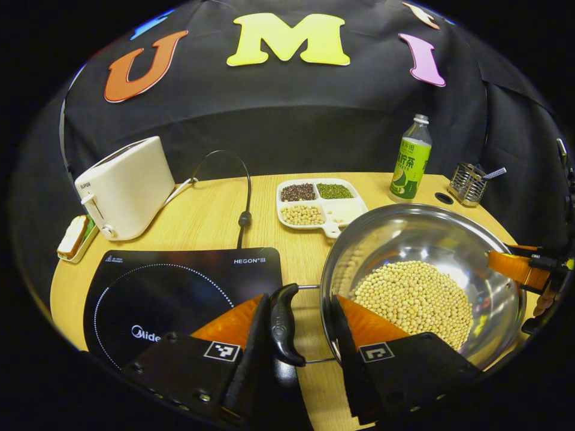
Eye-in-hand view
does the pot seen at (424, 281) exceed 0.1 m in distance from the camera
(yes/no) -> yes
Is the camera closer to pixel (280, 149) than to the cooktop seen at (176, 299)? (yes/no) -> no
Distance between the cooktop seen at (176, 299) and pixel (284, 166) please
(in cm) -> 47.9
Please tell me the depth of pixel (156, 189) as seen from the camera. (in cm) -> 32.8
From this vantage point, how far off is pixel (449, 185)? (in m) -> 0.355
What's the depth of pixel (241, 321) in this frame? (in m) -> 0.102
